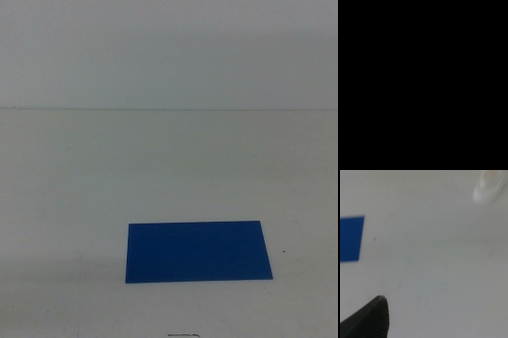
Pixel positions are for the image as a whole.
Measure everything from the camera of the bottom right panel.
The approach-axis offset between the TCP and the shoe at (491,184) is 0.350 meters.
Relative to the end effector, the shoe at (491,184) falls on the right.
